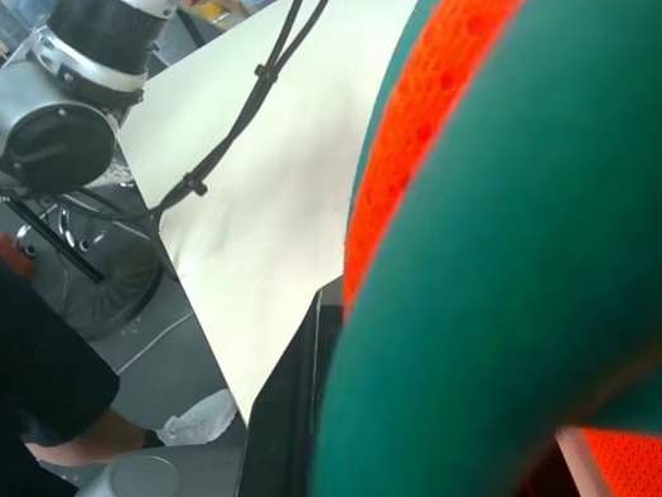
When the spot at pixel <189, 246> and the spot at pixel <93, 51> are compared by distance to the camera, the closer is the spot at pixel <93, 51>.
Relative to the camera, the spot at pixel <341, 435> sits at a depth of two inches.
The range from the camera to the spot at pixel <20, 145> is eleven inches.
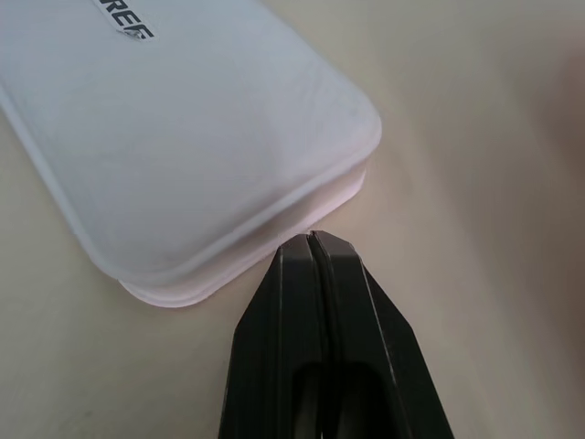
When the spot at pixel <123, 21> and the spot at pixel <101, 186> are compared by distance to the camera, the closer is the spot at pixel <101, 186>.
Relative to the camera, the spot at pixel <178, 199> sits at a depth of three inches.
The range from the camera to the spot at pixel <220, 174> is three inches.
